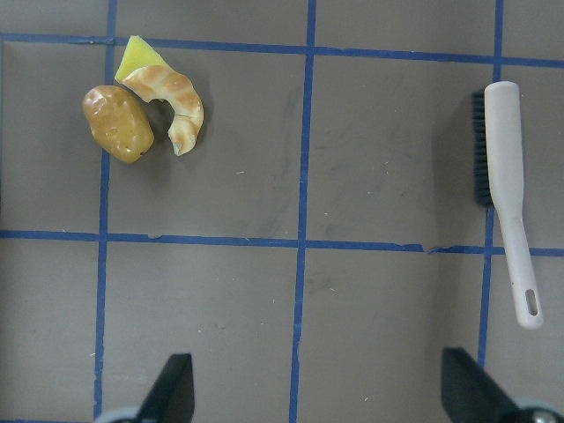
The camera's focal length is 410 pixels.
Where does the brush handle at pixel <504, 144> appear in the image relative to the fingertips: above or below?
The brush handle at pixel <504, 144> appears above the fingertips in the image.
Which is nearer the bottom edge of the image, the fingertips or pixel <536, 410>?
Pixel <536, 410> is nearer the bottom of the image than the fingertips.
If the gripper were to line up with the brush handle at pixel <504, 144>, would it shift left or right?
In this image, the brush handle at pixel <504, 144> sits on the gripper's right.
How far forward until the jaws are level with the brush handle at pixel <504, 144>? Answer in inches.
The forward distance from the fingertips along the gripper's pointing direction to the brush handle at pixel <504, 144> is 12.3 inches.
